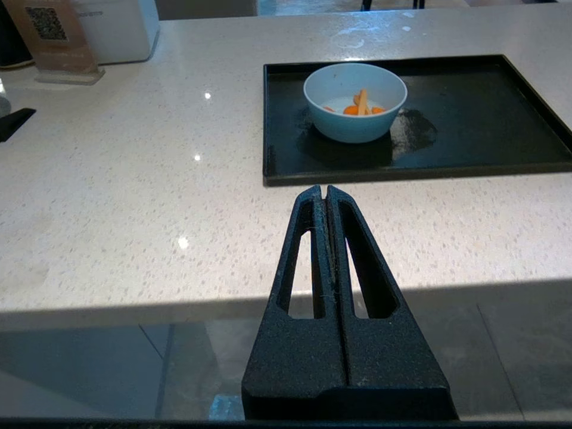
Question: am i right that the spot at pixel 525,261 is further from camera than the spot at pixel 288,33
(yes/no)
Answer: no

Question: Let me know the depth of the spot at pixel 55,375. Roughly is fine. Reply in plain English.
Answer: Around 521 millimeters.

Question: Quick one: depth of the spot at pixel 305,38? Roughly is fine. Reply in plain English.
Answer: About 674 millimeters from the camera.

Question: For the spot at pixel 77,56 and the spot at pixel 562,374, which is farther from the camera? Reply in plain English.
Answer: I think the spot at pixel 562,374.

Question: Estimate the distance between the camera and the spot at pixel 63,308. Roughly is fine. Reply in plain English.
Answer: Roughly 335 millimeters from the viewpoint.

